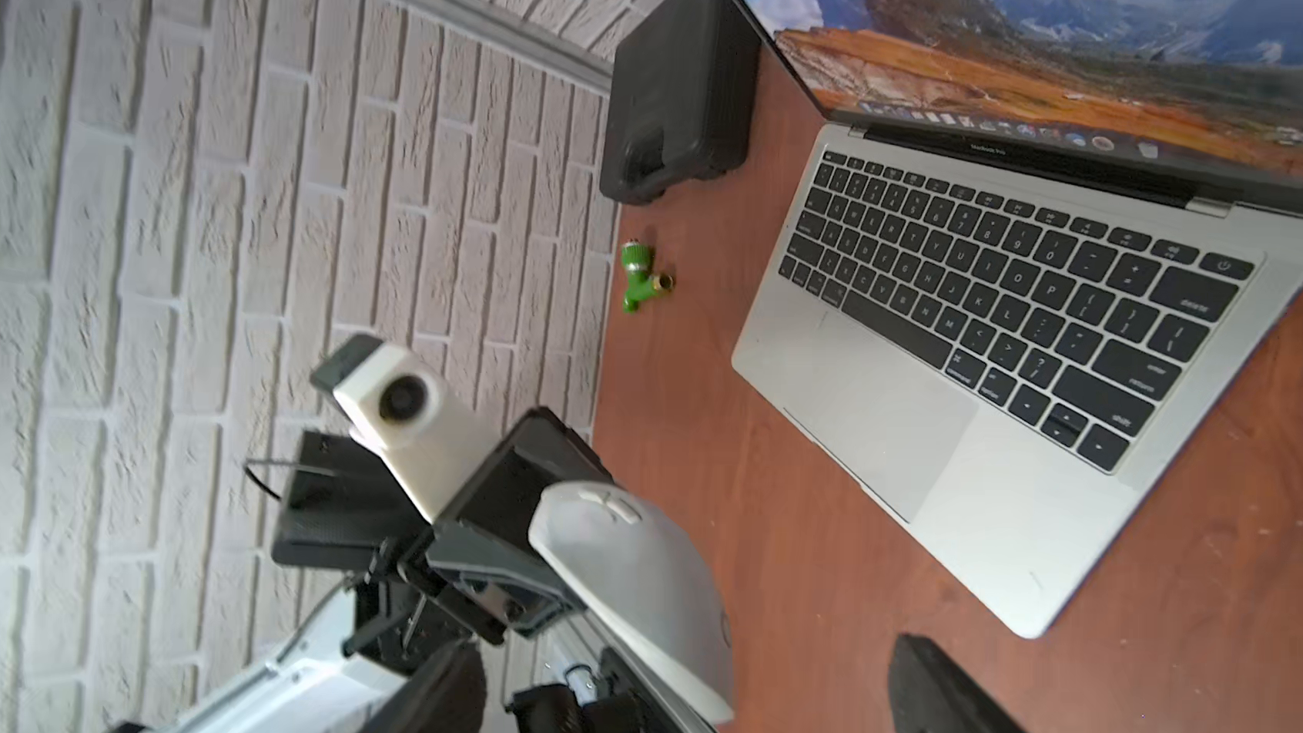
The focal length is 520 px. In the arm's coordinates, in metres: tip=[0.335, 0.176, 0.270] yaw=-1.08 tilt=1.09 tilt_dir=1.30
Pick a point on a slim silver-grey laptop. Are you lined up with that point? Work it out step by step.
Slim silver-grey laptop: pixel (1091, 98)
Where the gripper would land if it went straight down: (1139, 564)
Error right in the picture ≈ 0.025 m (as if seen from straight overhead; perspective puts the point's pixel left of the landing spot)
Error up in the picture ≈ 0.183 m
Picture right, in the arm's axes = (cos(yaw), sin(yaw)) = (cos(-1.08), sin(-1.08)) = (0.471, -0.882)
Picture up, in the arm's axes = (-sin(yaw), cos(yaw)) = (0.882, 0.471)
Move = error right · picture right + error up · picture up = 0.025 · (0.471, -0.882) + 0.183 · (0.882, 0.471) = (0.173, 0.064) m
Target = tip + move = (0.335, 0.176) + (0.173, 0.064) = (0.508, 0.240) m
Length of the move = √(0.173² + 0.064²) = 0.184 m
Lined up (within 0.02 m)? 0.184 ≥ 0.02, so no
